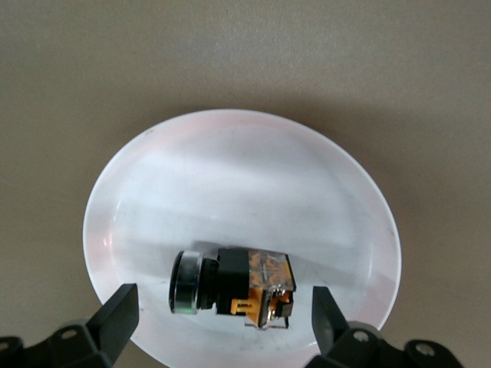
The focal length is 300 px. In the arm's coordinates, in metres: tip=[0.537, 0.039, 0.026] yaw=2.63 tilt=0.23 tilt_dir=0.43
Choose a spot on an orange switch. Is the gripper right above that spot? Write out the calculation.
Orange switch: at (230, 286)
Spot straight below the gripper: (227, 293)
Gap right in the picture ≈ 0.003 m
Gap up in the picture ≈ 0.010 m
Picture right, in the arm's axes = (cos(yaw), sin(yaw)) = (cos(2.63), sin(2.63)) = (-0.872, 0.490)
Picture up, in the arm's axes = (-sin(yaw), cos(yaw)) = (-0.490, -0.872)
Move = gap right · picture right + gap up · picture up = 0.003 · (-0.872, 0.490) + 0.010 · (-0.490, -0.872) = (-0.008, -0.007) m
Target = tip + move = (0.537, 0.039) + (-0.008, -0.007) = (0.529, 0.032) m
Length of the move = √((-0.008)² + (-0.007)²) = 0.011 m
Lined up (within 0.02 m)? 0.011 < 0.02, so yes
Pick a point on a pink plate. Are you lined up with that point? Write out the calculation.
Pink plate: at (245, 184)
Spot straight below the gripper: (227, 293)
Gap right in the picture ≈ 0.007 m
Gap up in the picture ≈ 0.055 m
Picture right, in the arm's axes = (cos(yaw), sin(yaw)) = (cos(2.63), sin(2.63)) = (-0.872, 0.490)
Picture up, in the arm's axes = (-sin(yaw), cos(yaw)) = (-0.490, -0.872)
Move = gap right · picture right + gap up · picture up = 0.007 · (-0.872, 0.490) + 0.055 · (-0.490, -0.872) = (-0.033, -0.045) m
Target = tip + move = (0.537, 0.039) + (-0.033, -0.045) = (0.504, -0.006) m
Length of the move = √((-0.033)² + (-0.045)²) = 0.056 m
Lined up (within 0.02 m)? 0.056 ≥ 0.02, so no
